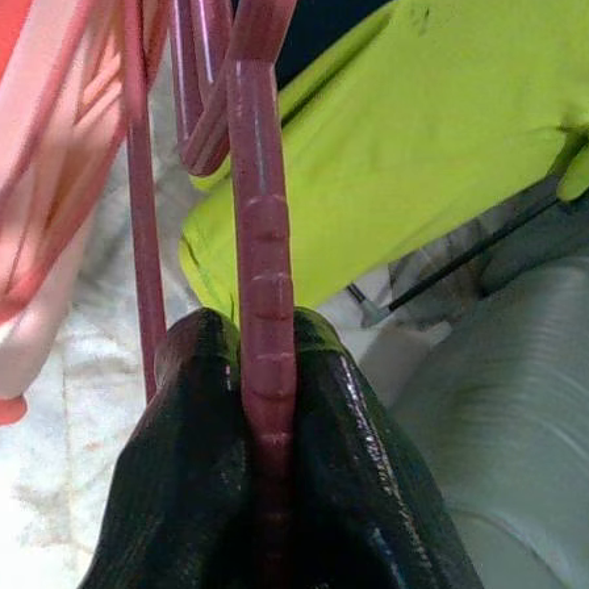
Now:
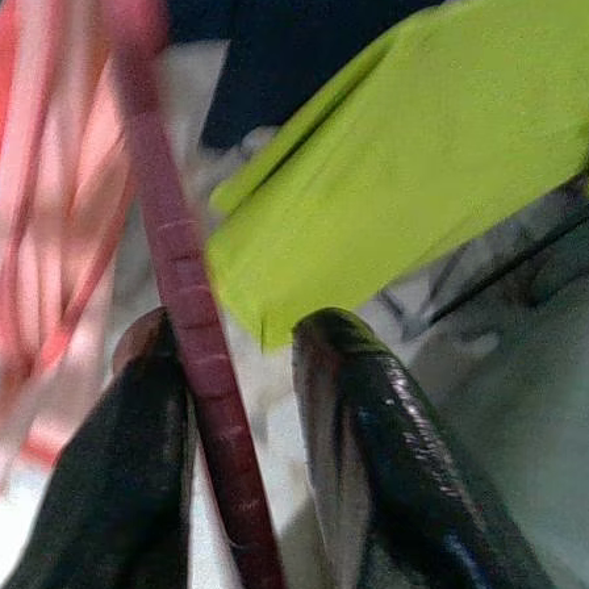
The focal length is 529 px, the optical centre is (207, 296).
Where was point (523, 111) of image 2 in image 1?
[507, 100]
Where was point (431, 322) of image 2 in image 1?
[390, 310]
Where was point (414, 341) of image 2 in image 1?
[373, 328]
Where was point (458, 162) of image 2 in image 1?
[440, 149]
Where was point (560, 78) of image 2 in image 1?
[544, 69]
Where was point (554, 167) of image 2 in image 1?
[527, 159]
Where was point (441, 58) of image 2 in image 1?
[437, 41]
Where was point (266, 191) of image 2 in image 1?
hidden
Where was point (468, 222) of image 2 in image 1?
[442, 210]
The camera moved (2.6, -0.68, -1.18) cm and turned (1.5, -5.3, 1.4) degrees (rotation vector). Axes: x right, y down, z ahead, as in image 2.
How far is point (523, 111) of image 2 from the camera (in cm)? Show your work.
In image 1: (507, 100)
Lens distortion: small
With the camera's turn undone = (507, 100) rotated by (-1.5, 5.3, -1.4) degrees = (567, 96)
Disparity in x = 567 − 523 = 44 px
Pixels from centre = 567 − 207 = 360 px
Depth = (focal length × move right − pixels from centre × move ahead) / disparity = (529 × 2.6 − 360 × (-1.18)) / 44 = (1375.4 − (-424.8)) / 44 = 1800.2 / 44 = 40.9 cm
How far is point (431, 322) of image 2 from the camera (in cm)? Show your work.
In image 1: (390, 310)
Lens distortion: small
With the camera's turn undone = (390, 310) rotated by (-1.5, 5.3, -1.4) degrees = (447, 319)
Disparity in x = 447 − 431 = 16 px
Pixels from centre = 447 − 207 = 240 px
Depth = (focal length × move right − pixels from centre × move ahead) / disparity = (529 × 2.6 − 240 × (-1.18)) / 16 = (1375.4 − (-283.2)) / 16 = 1658.6 / 16 = 103.7 cm
